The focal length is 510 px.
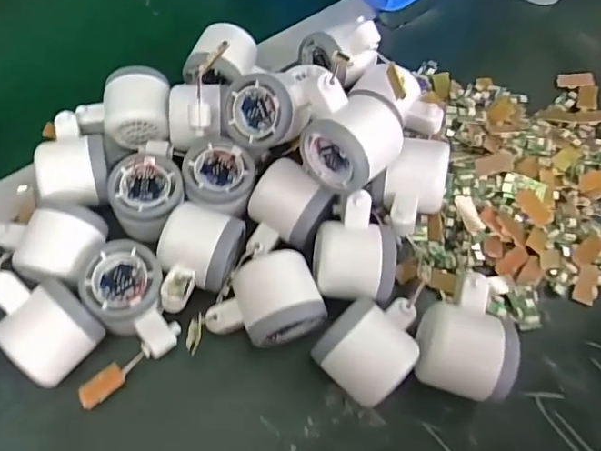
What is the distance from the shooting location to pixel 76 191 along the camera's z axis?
384 mm

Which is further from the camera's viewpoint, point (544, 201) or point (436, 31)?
point (436, 31)

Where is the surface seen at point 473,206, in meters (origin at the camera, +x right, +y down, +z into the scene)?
(0.141, -0.016, 0.449)

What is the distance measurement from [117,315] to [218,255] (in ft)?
0.27

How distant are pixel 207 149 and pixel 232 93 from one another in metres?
0.05

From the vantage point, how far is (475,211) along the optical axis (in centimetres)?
44.9

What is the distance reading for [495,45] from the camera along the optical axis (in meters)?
0.56

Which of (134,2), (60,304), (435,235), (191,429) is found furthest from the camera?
(134,2)

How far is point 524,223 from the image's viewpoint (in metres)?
0.45

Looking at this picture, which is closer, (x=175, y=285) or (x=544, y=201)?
(x=175, y=285)

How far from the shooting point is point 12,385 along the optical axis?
0.36 meters

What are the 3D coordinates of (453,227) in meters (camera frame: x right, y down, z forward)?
(0.126, 0.001, 0.451)

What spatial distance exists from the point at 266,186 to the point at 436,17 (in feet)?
1.02

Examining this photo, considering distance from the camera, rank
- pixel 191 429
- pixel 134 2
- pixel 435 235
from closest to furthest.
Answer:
1. pixel 191 429
2. pixel 435 235
3. pixel 134 2

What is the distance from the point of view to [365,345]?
355 mm

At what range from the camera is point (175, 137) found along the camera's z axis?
1.394 feet

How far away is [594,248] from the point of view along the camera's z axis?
45.2 centimetres

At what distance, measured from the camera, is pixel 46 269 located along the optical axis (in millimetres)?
349

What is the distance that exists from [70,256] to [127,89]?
15.2 cm

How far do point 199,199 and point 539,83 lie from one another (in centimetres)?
37.5

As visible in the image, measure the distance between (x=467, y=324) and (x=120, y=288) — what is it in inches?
9.61

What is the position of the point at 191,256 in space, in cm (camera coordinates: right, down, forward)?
(-8.1, 2.3, 36.5)

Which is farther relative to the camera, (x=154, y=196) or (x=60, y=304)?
(x=154, y=196)
